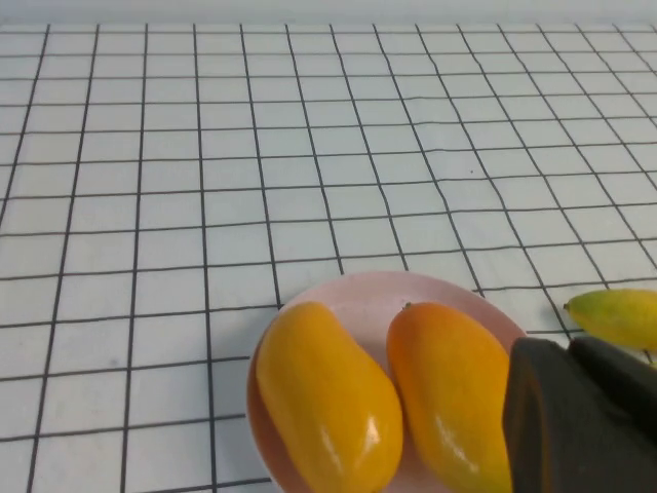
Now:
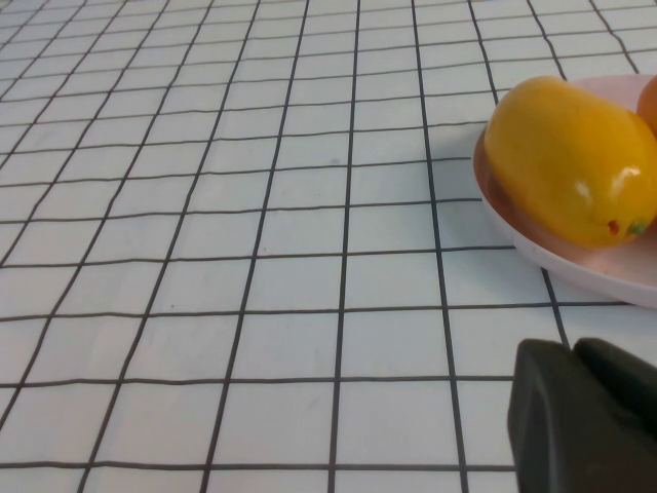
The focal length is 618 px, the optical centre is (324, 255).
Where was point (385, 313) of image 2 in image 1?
out of view
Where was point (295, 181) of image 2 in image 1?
[70, 392]
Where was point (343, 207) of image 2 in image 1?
[121, 430]
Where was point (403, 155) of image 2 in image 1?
[185, 352]
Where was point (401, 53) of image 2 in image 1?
[185, 202]
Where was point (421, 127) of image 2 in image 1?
[203, 312]
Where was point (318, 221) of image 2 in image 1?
[96, 451]
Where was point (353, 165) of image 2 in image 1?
[133, 368]
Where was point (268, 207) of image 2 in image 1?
[41, 433]
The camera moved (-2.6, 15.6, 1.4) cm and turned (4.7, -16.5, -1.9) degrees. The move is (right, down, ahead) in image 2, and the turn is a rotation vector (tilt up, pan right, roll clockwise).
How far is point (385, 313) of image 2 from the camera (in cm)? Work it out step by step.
Match in image 1: out of view, so can't triangulate
Estimated depth ≈ 29.0 cm
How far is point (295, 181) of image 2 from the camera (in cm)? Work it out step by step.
Match in image 1: (70, 392)
Lens distortion: small
Without the rotation = (70, 392) rotated by (-4.7, 16.5, 1.9) degrees = (253, 429)
Disparity in y = 429 − 181 = 248 px
Pixels from centre = 429 − 255 = 174 px
Depth = (focal length × move down − pixels from centre × move ahead) / disparity = (618 × 15.6 − 174 × 1.4) / 248 = (9640.8 − 243.6) / 248 = 9397.2 / 248 = 37.9 cm
